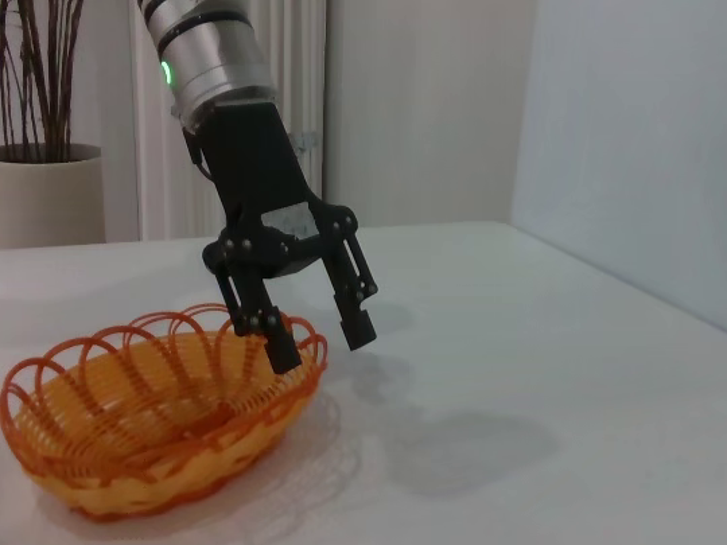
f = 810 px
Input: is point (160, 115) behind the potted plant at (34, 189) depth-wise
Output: no
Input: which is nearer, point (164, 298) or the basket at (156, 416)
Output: the basket at (156, 416)
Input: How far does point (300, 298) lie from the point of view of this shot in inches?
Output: 24.8 inches
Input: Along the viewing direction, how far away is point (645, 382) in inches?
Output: 20.2 inches
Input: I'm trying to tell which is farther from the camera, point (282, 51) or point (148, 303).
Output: point (282, 51)
